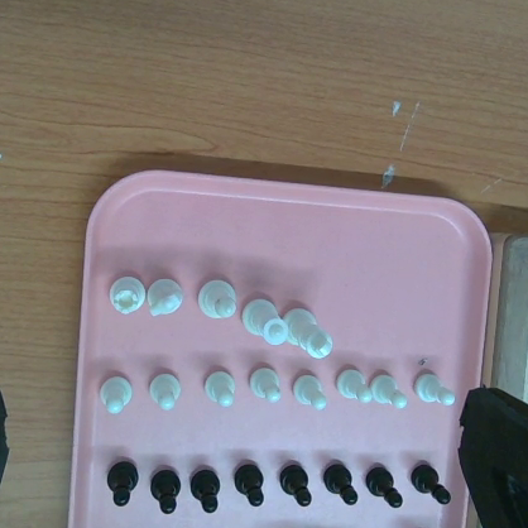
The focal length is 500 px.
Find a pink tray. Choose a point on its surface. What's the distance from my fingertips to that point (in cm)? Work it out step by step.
Where the fingertips would meet: pixel (233, 419), depth ≈ 9.5 cm
Pink tray: pixel (390, 269), depth ≈ 27.8 cm
Ahead = object depth − fingertip depth = 27.8 − 9.5 = 18.3 cm
Right of the fingertips ≈ 9.0 cm
Down from the fingertips ≈ -1.8 cm
Distance = √(ahead² + right² + down²) = √(18.3² + 9.0² + (-1.8)²) = 20.5 cm
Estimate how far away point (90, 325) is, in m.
0.25
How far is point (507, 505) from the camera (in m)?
0.08
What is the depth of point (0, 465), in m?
0.09
